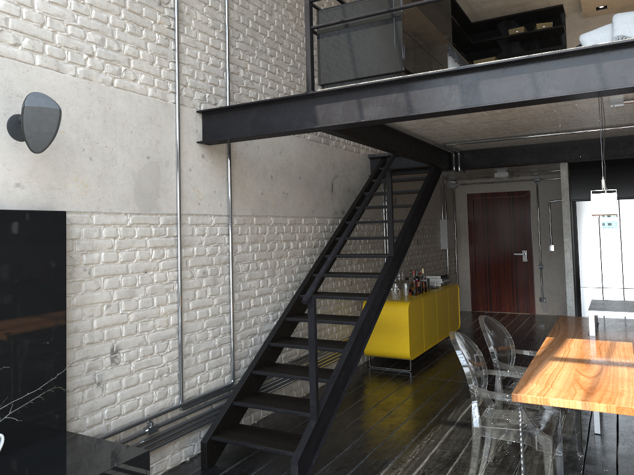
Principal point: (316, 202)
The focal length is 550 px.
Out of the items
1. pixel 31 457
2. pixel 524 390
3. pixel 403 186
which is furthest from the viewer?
pixel 403 186

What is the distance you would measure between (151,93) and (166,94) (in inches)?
5.6

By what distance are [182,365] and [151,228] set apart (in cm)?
98

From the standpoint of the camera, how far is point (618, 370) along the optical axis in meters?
3.15

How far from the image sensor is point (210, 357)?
4.09 meters

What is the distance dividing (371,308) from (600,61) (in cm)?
251

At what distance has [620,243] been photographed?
21.6 ft

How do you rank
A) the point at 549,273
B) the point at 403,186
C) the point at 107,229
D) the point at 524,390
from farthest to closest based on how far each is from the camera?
the point at 549,273 > the point at 403,186 > the point at 107,229 > the point at 524,390

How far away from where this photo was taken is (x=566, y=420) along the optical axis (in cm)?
444

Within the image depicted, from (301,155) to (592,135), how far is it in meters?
2.97

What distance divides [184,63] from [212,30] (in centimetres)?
47

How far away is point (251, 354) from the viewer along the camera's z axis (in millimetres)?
4550

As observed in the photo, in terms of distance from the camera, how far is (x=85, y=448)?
8.73ft

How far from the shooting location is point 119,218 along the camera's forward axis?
3.41 metres

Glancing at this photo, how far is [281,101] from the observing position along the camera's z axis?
3794 millimetres

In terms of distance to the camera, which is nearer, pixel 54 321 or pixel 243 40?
pixel 54 321

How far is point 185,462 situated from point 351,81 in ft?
9.33

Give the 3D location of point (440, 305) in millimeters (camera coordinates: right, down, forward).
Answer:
(1604, 1351, 7115)

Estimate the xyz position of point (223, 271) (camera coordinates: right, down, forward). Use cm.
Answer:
(-73, 55, 427)

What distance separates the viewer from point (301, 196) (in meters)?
5.39

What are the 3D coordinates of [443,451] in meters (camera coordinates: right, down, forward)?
(0.89, 1.77, 3.87)

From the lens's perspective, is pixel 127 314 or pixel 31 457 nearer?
pixel 31 457

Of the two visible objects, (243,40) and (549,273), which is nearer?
(243,40)
